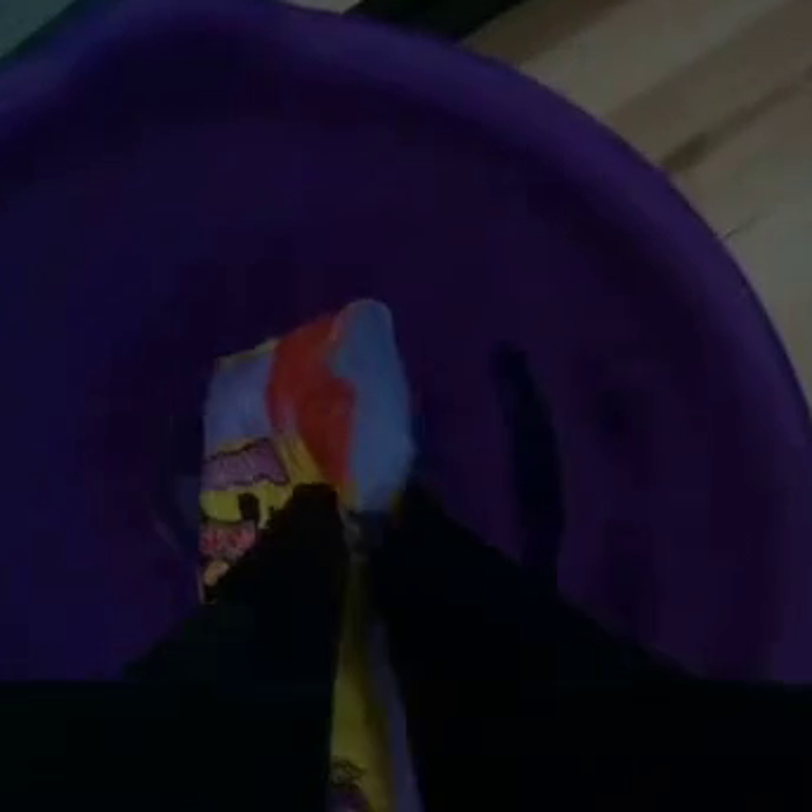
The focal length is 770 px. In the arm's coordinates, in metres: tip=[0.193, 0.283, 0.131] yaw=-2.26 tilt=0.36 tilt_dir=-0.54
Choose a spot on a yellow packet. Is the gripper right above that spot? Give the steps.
Yellow packet: at (305, 423)
Spot straight below the gripper: (356, 458)
Gap right in the image: about -0.008 m
Gap up in the image: about 0.015 m
Image right, in the arm's axes = (cos(yaw), sin(yaw)) = (cos(-2.26), sin(-2.26)) = (-0.636, -0.772)
Image up, in the arm's axes = (-sin(yaw), cos(yaw)) = (0.772, -0.636)
Move = gap right * image right + gap up * image up = -0.008 * (-0.636, -0.772) + 0.015 * (0.772, -0.636) = (0.017, -0.003) m
Target = tip + move = (0.193, 0.283) + (0.017, -0.003) = (0.210, 0.280) m
Length of the move = sqrt(0.017^2 + (-0.003)^2) = 0.017 m
Lined up (within 0.02 m)? 0.017 < 0.02, so yes
